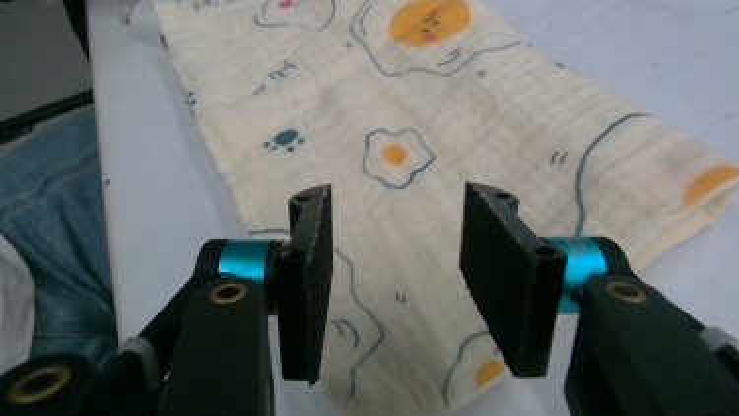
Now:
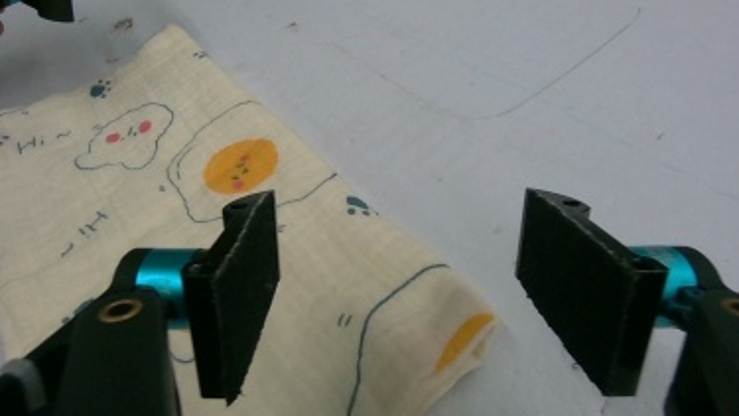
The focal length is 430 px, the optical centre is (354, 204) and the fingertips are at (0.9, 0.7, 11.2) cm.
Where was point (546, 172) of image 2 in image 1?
out of view
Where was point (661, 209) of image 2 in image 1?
out of view
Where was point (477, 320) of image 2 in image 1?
[725, 168]
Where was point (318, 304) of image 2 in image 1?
[526, 143]
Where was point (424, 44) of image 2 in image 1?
out of view
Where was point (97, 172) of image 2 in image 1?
[277, 29]
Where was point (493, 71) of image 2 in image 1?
out of view
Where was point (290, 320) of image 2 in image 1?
[497, 160]
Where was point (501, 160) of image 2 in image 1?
[729, 53]
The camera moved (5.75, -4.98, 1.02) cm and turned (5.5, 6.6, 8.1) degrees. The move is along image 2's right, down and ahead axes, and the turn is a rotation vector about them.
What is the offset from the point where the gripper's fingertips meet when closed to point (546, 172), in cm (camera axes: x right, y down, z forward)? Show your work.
Match in image 1: out of view, so can't triangulate
Depth ≈ 17.8 cm
Right of the camera = (x − centre x) × depth / focal length = (546 − 354) × 17.8 / 430 = 7.9 cm
Down from the camera = (y − centre y) × depth / focal length = (172 − 204) × 17.8 / 430 = -1.3 cm
From the fingertips = (right, down, depth) − fingertips = (7.9, -1.3, 17.8) − (0.9, 0.7, 11.2) = (7.0, -2.0, 6.6) cm
Between the fingers? no
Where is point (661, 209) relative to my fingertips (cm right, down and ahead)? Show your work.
Match in image 1: out of view, so can't triangulate
Depth ≈ 15.8 cm
Right of the camera = (x − centre x) × depth / focal length = (661 − 354) × 15.8 / 430 = 11.3 cm
Down from the camera = (y − centre y) × depth / focal length = (209 − 204) × 15.8 / 430 = 0.2 cm
From the fingertips = (right, down, depth) − fingertips = (11.3, 0.2, 15.8) − (0.9, 0.7, 11.2) = (10.4, -0.5, 4.6) cm
Between the fingers? no
